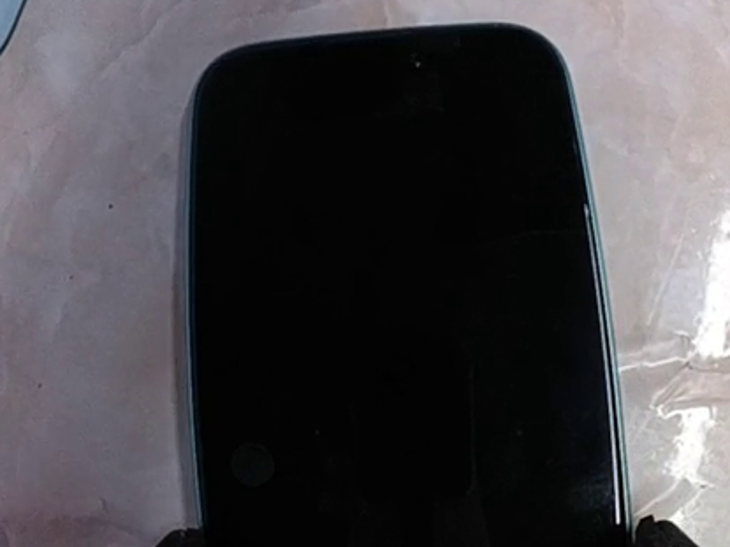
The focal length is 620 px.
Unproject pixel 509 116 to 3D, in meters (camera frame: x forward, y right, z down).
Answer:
(0.106, 0.025, -0.028)

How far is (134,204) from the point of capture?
0.120 metres

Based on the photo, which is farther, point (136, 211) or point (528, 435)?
point (136, 211)

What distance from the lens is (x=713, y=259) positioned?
106mm

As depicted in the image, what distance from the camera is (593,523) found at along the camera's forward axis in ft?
0.300

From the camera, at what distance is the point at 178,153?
12.2cm

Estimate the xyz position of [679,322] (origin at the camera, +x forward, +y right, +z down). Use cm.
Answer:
(10.4, 5.8, 0.9)

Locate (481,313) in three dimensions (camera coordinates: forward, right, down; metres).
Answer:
(0.100, 0.019, 0.007)

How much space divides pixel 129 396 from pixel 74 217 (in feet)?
0.130

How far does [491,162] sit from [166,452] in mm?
79

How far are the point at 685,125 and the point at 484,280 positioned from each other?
2.21 inches

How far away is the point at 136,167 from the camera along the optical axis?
12.2 centimetres

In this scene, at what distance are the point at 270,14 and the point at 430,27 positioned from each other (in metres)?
0.038

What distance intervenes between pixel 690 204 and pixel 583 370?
0.042 meters

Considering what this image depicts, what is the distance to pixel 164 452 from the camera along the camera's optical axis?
4.28 inches

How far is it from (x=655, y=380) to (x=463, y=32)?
0.242 feet

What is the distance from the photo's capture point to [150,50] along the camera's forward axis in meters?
0.129

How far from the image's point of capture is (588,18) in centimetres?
12.0

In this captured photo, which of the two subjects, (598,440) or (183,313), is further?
(183,313)

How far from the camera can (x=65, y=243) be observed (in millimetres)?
120
